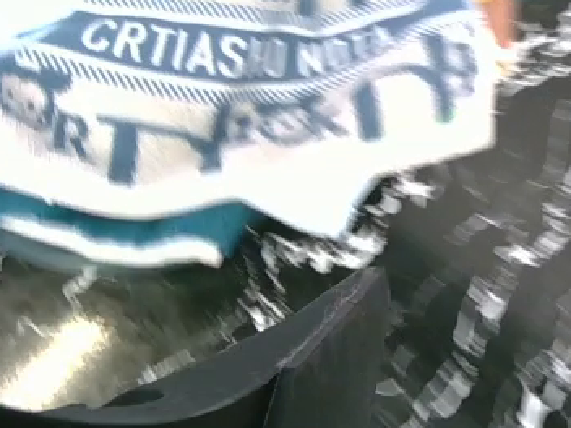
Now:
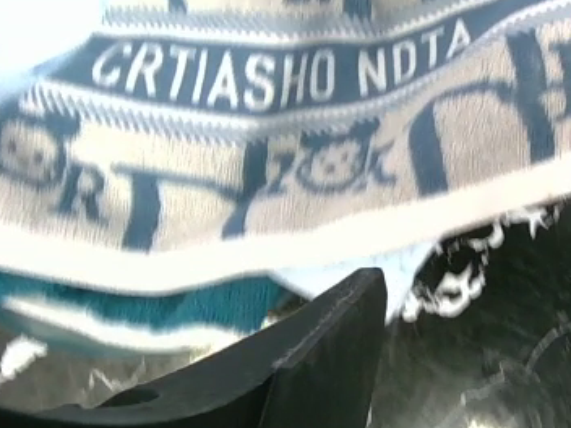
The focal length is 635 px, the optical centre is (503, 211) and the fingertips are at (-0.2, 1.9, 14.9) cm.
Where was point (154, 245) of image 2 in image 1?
[136, 180]
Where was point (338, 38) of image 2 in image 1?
[289, 30]
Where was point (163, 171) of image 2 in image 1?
[142, 122]
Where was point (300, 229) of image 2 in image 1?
[269, 168]
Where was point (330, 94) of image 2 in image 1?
[283, 73]
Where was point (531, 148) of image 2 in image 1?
[440, 116]
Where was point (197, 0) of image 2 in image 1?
out of view
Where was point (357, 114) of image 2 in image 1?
[304, 89]
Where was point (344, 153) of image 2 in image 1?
[298, 116]
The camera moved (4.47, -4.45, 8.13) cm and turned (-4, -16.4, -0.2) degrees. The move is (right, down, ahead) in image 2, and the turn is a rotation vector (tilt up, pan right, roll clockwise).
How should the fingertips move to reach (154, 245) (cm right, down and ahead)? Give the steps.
Match in image 1: (136, 180)
Lens distortion: small
Corrected for the turn = (136, 180) rotated by (4, 16.4, 0.2) degrees = (348, 140)
Disparity in x = 348 - 154 = 194 px
Pixels from centre = 348 - 503 = -155 px
Depth = (focal length * move right - pixels from centre * move ahead) / disparity = (635 * 4.47 - (-155) * 8.13) / 194 = (2838.45 - (-1260.15)) / 194 = 4098.6 / 194 = 21.1 cm
Right of the camera = (x - centre x) * depth / focal length = (154 - 503) * 21.1 / 635 = -11.6 cm
Down from the camera = (y - centre y) * depth / focal length = (245 - 211) * 21.1 / 635 = 1.1 cm
Offset = (right, down, depth) - fingertips = (-11.6, 1.1, 21.1) - (-0.2, 1.9, 14.9) = (-11.4, -0.8, 6.2) cm
If I closed now, would that point be between the fingertips? no
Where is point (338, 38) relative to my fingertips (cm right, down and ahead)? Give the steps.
Match in image 1: (289, 30)
Lens distortion: small
Corrected for the turn = (289, 30) rotated by (4, 16.4, 0.2) degrees = (477, -9)
Disparity in x = 477 - 338 = 139 px
Pixels from centre = 477 - 503 = -26 px
Depth = (focal length * move right - pixels from centre * move ahead) / disparity = (635 * 4.47 - (-26) * 8.13) / 139 = (2838.45 - (-211.38)) / 139 = 3049.83 / 139 = 21.9 cm
Right of the camera = (x - centre x) * depth / focal length = (338 - 503) * 21.9 / 635 = -5.7 cm
Down from the camera = (y - centre y) * depth / focal length = (38 - 211) * 21.9 / 635 = -6.0 cm
Offset = (right, down, depth) - fingertips = (-5.7, -6.0, 21.9) - (-0.2, 1.9, 14.9) = (-5.5, -7.9, 7.0) cm
If I closed now, would that point be between the fingertips? no
